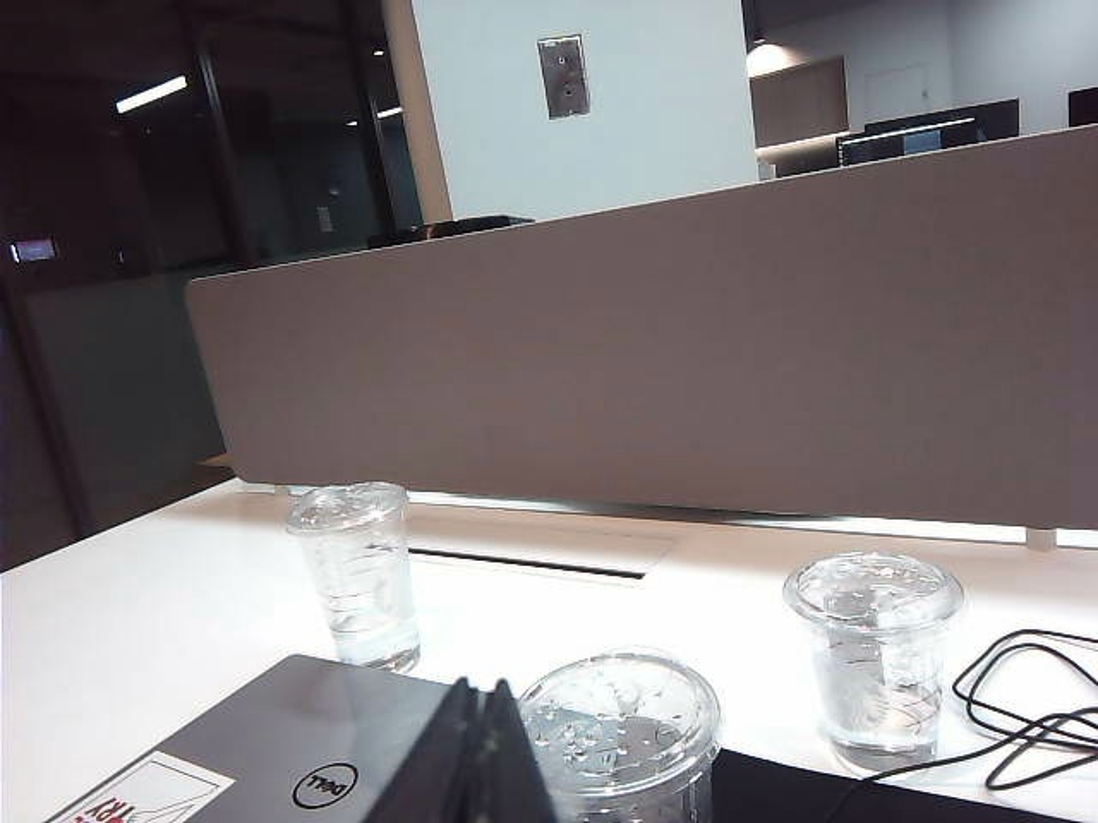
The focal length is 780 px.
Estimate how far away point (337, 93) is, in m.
4.108
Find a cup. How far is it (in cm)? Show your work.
Location: (349, 527)
Edges: (344, 486), (359, 663)
Span in the image = √((359 − 344)² + (663 − 486)²) = 178 px
Actual span ≈ 14.3 cm
Depth = focal length × actual span / span in the image = 780 × 14.3 / 178 = 62.7 cm
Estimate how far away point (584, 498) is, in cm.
90.5
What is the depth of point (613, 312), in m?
0.806
